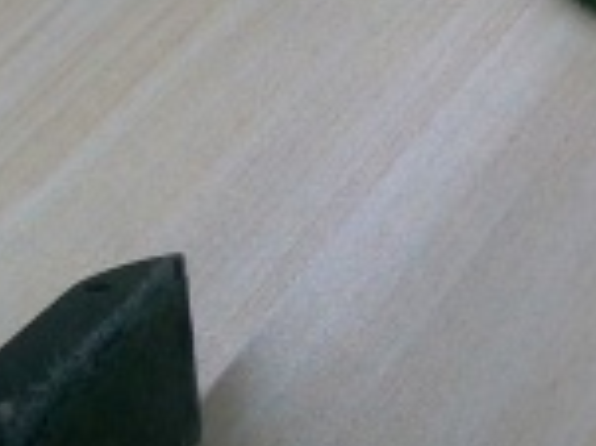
Prompt: what is distance of point x=455, y=400 to the camera
[a] 0.058 m
[b] 0.181 m
[c] 0.103 m
Response: [c]

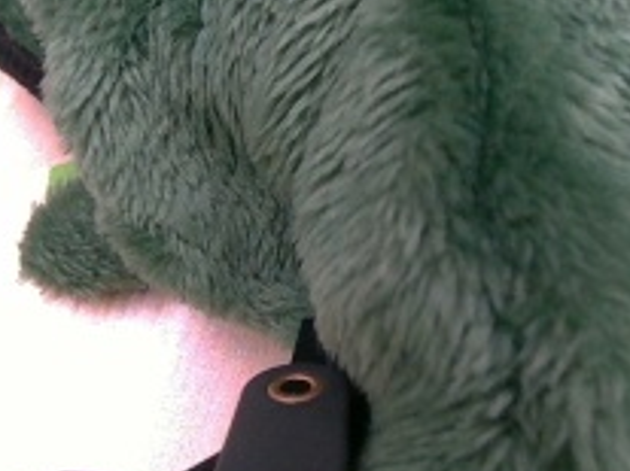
Prompt: what is distance of point x=625, y=129 to the camera
[a] 0.105 m
[b] 0.067 m
[c] 0.261 m
[d] 0.166 m
Response: [b]

